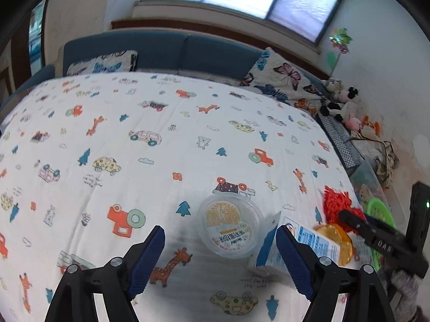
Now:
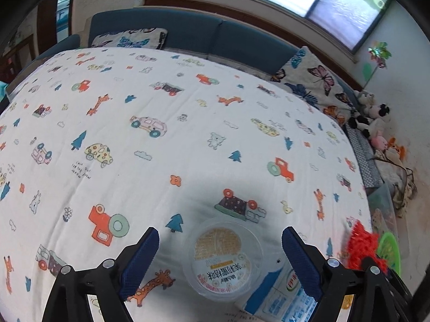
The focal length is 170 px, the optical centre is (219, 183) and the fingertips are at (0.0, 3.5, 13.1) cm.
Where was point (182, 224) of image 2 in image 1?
[190, 208]
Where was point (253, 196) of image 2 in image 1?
[242, 180]
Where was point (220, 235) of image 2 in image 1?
[222, 208]
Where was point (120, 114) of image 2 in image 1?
[117, 131]
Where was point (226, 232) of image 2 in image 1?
[226, 205]
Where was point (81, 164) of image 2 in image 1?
[92, 176]
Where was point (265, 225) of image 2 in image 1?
[256, 200]
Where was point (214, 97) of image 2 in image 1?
[194, 107]
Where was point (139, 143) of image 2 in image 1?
[141, 152]
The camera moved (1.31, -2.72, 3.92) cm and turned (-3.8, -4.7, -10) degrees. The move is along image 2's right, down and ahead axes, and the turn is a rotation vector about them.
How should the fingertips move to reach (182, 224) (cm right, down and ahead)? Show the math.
Match in image 1: (190, 208)
Lens distortion: small
With the camera's turn undone = (190, 208) rotated by (3.8, 4.7, 10) degrees = (201, 192)
Shift in y = 192 - 224 = -32 px
Pixels from centre = 192 - 183 = 9 px
Depth = (focal length * move down - pixels from centre * move ahead) / shift = (170 * (-2.72) - 9 * 3.92) / (-32) = (-462.4 - 35.28) / (-32) = -497.68 / (-32) = 15.6 cm
Right of the camera ~ -3.4 cm
Down from the camera ~ 3.9 cm
Offset = (right, down, depth) - fingertips = (-3.4, 3.9, 15.6) - (0.0, 3.5, 13.1) = (-3.4, 0.4, 2.5) cm
If I closed now, would that point be between the fingertips? no
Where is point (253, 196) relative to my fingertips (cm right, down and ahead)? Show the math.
Match in image 1: (242, 180)
Lens distortion: small
With the camera's turn undone = (242, 180) rotated by (3.8, 4.7, 10) degrees = (258, 174)
Shift in y = 174 - 196 = -22 px
Pixels from centre = 174 - 183 = -9 px
Depth = (focal length * move down - pixels from centre * move ahead) / shift = (170 * (-2.72) - (-9) * 3.92) / (-22) = (-462.4 - (-35.28)) / (-22) = -427.12 / (-22) = 19.4 cm
Right of the camera = (x - centre x) * depth / focal length = (253 - 219) * 19.4 / 170 = 3.9 cm
Down from the camera = (y - centre y) * depth / focal length = (196 - 183) * 19.4 / 170 = 1.5 cm
Offset = (right, down, depth) - fingertips = (3.9, 1.5, 19.4) - (0.0, 3.5, 13.1) = (3.9, -2.0, 6.3) cm
If I closed now, would that point be between the fingertips? no
